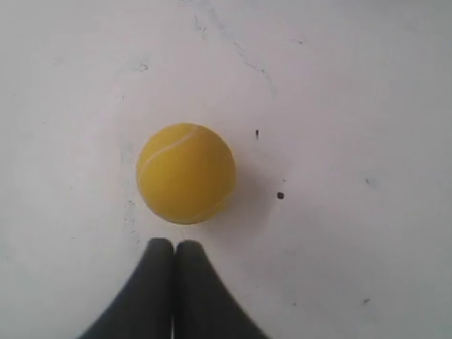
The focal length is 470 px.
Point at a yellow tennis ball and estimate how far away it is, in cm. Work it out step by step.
Position in the image: (186, 170)
Edges: (186, 123), (186, 224)
Size in pixels = 224 - 123 = 101 px
Real size: about 5.9 cm
Depth = focal length * real size / size in pixels = 470 * 5.9 / 101 = 27.5 cm
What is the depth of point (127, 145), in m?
0.331
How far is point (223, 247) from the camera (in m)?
0.299
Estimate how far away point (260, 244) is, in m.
0.294
